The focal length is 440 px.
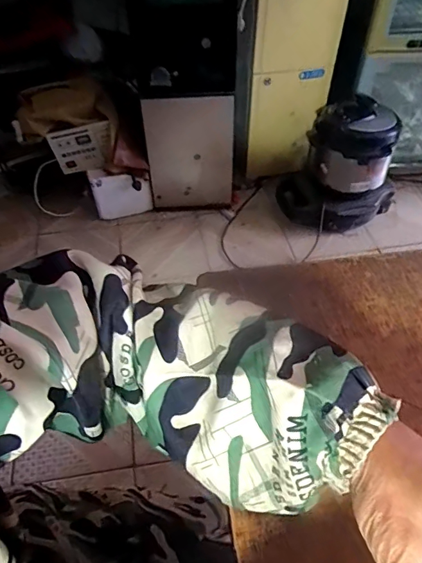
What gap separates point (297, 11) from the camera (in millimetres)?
1309

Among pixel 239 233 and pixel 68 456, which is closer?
pixel 68 456

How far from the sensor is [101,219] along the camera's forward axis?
1630 mm

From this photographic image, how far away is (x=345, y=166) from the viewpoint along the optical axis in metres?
1.476

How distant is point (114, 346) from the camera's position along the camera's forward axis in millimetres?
352

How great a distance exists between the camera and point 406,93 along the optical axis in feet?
5.778

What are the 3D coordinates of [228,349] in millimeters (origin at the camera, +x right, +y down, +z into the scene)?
(13, 48, 315)

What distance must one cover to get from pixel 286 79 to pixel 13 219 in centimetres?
111.1

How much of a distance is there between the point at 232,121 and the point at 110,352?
1.256 metres

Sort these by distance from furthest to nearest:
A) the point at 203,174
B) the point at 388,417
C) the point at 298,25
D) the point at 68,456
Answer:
the point at 203,174 → the point at 298,25 → the point at 68,456 → the point at 388,417

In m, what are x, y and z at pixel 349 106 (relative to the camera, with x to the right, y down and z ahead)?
(0.435, -0.552, 1.409)

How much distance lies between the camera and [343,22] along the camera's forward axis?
1.425 meters

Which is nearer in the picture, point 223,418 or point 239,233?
point 223,418

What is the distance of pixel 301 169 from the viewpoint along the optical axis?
1.726 meters

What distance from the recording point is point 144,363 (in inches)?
12.80

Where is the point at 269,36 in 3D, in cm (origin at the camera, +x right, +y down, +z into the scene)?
(17.5, -73.4, 133.3)

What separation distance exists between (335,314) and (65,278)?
253 mm

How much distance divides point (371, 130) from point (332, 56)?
0.296 m

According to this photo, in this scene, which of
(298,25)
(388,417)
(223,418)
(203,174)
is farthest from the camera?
(203,174)

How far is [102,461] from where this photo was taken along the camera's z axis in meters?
1.151

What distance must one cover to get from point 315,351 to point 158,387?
0.115 meters

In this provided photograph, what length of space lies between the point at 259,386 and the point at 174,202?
1399 millimetres

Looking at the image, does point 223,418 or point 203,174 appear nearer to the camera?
point 223,418
